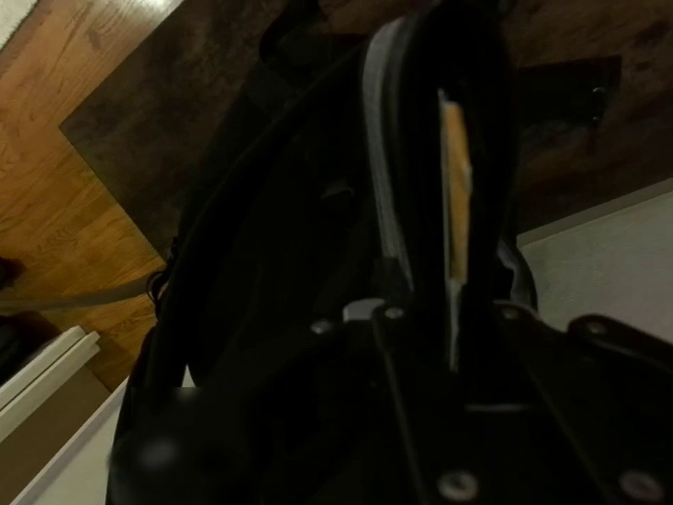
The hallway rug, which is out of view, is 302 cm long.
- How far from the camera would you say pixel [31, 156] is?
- 194.2 centimeters
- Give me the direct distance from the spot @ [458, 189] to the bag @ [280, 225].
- 24.3 centimeters
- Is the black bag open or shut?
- The black bag is open at the top.
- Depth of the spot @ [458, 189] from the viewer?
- 13.6 centimeters
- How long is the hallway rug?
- 302 cm
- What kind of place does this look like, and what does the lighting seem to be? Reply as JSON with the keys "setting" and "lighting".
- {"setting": "indoors", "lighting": "dim"}
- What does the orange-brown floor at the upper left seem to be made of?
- Wood, or something that looks like it
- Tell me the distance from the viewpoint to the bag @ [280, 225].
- 36.7 centimeters
